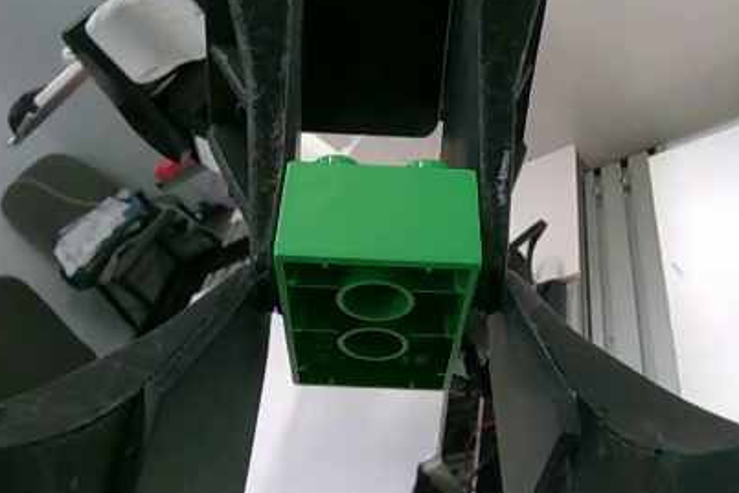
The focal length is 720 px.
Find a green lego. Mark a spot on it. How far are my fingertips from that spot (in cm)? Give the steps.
Where the fingertips would meet: pixel (377, 284), depth ≈ 14.9 cm
Green lego: pixel (375, 241), depth ≈ 11.1 cm
Forward = object depth - fingertip depth = 11.1 - 14.9 = -3.8 cm
Right of the fingertips ≈ 0.1 cm
Down from the fingertips ≈ -1.1 cm
Straight-line distance = √(forward² + right² + down²) = √((-3.8)² + 0.1² + (-1.1)²) = 4.0 cm
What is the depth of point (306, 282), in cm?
11.7
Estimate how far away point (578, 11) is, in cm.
68.5
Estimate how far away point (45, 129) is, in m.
2.732
